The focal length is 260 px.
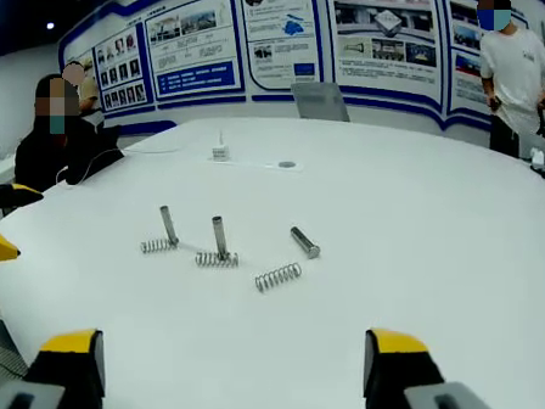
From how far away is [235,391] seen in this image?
0.165 m

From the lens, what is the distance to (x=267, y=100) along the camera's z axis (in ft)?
7.498

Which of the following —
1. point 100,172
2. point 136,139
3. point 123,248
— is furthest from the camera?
point 136,139

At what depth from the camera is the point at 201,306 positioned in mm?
247

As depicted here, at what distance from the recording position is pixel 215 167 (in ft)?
1.977

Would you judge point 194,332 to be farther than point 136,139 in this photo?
No

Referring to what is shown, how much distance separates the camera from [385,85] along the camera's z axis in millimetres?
1828

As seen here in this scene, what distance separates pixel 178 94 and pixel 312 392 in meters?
2.979

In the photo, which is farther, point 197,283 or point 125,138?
point 125,138

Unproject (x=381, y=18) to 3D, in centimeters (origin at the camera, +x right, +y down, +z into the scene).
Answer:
(94.2, -148.3, 152.8)

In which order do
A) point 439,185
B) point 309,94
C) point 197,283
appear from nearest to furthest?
point 197,283 → point 439,185 → point 309,94

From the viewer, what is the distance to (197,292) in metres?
0.262

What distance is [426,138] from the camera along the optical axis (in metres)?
0.862

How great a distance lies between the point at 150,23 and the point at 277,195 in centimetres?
300.3

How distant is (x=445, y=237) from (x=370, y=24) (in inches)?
80.29

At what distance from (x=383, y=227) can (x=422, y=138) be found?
2.344ft

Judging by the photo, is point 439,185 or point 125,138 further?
point 125,138

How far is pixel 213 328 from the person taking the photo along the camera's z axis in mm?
222

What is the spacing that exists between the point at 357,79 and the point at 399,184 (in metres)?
1.783

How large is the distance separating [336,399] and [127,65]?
141.79 inches

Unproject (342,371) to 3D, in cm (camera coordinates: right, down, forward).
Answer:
(6.5, 14.0, 17.8)

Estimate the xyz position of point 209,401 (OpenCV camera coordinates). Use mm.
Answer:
(-44, 157, 155)

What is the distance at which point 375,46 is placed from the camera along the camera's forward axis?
168.4 cm
